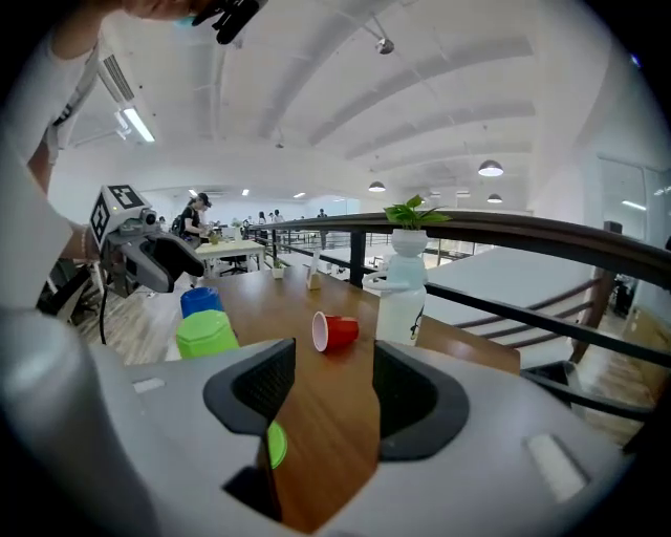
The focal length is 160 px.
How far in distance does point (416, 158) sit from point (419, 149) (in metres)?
0.39

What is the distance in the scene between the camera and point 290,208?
512.6 cm

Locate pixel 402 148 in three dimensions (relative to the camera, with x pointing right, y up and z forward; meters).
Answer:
(2.079, 3.376, 3.876)

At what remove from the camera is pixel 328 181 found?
4.80 m

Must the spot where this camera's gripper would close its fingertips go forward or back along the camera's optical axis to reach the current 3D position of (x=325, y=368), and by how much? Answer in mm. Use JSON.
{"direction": "forward", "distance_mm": 137}

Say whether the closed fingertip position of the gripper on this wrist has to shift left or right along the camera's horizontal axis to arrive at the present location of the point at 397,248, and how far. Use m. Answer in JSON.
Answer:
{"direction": "right", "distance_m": 0.119}

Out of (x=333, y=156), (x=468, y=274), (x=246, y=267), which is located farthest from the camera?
(x=333, y=156)

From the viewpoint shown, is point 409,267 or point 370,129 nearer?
point 409,267

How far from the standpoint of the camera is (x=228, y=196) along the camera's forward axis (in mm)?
4211

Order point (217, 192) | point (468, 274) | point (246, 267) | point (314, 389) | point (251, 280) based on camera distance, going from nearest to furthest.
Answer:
point (314, 389), point (251, 280), point (468, 274), point (246, 267), point (217, 192)

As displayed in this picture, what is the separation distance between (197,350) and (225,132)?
5.15 metres

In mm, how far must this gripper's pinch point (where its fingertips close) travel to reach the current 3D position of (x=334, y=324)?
185

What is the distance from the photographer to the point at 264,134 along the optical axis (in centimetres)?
340.8

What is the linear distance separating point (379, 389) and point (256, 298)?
0.51 meters

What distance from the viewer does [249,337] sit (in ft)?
1.03

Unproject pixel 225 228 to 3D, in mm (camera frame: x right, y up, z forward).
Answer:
(-2810, 912, 3714)

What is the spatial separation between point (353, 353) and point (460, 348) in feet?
0.75

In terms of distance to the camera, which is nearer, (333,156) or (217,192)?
(217,192)

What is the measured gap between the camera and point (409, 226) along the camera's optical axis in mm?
239

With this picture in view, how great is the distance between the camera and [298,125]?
3243mm

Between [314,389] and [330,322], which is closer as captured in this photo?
[314,389]

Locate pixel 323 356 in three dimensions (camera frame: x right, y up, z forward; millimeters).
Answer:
(-16, -177, 273)

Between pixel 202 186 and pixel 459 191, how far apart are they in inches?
310.08

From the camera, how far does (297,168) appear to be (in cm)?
428.0

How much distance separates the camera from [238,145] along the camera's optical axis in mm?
3335

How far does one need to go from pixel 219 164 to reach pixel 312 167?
2.69 meters

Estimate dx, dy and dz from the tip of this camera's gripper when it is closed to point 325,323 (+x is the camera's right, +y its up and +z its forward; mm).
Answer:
(-4, -55, 163)
